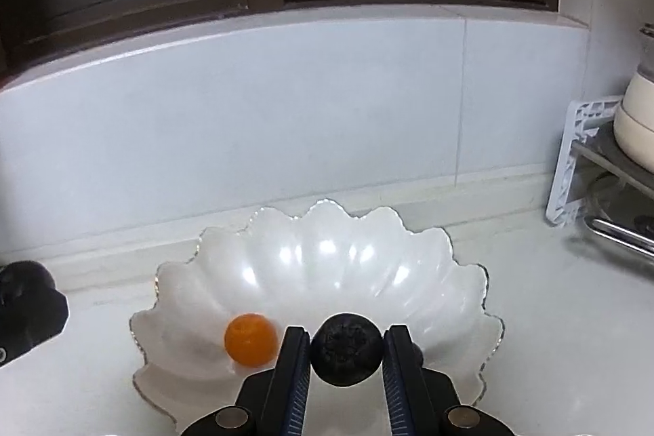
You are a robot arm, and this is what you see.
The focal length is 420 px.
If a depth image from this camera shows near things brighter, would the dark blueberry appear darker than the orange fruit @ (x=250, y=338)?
no
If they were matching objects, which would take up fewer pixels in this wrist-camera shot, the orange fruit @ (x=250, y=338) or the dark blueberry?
the orange fruit
